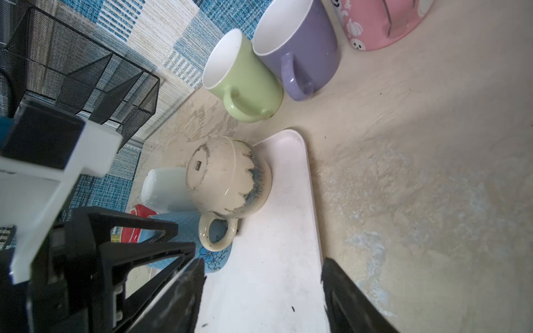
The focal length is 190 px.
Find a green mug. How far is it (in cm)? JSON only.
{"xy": [237, 78], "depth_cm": 23.6}
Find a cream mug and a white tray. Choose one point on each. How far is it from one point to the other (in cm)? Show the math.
Cream mug: at (228, 172), depth ≈ 20.9 cm
White tray: at (267, 281), depth ≈ 22.3 cm
Difference in the image plane ≈ 12.9 cm
Depth difference = 22.3 - 20.9 = 1.4 cm
Total distance = √(difference in the image plane² + depth difference²) = √(12.9² + 1.4²) = 13.0 cm
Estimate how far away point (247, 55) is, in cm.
22.8
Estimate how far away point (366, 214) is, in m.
0.18
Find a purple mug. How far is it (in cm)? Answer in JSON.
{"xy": [295, 45], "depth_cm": 19.5}
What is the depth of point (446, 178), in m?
0.15
